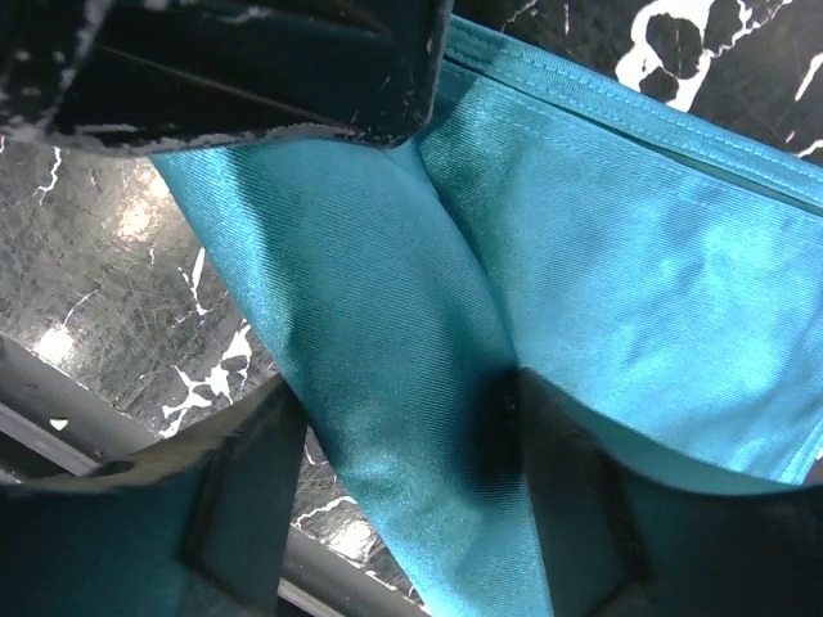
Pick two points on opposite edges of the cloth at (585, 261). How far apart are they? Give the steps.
True span ≈ 13.8 cm
Endpoints: (307, 409), (786, 155)
Apparent span = √((786 - 307)² + (409 - 155)²) = 542 px
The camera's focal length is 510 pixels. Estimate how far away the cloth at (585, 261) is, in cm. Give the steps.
Distance from the camera = focal length · true span / apparent span = 510 · 13.8 / 542 = 13.0 cm
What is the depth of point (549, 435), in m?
0.112
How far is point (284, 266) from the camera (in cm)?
10.4
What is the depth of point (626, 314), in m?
0.146
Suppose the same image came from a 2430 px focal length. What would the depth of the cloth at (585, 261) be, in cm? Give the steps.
Distance from the camera = focal length · true span / apparent span = 2430 · 13.8 / 542 = 61.9 cm
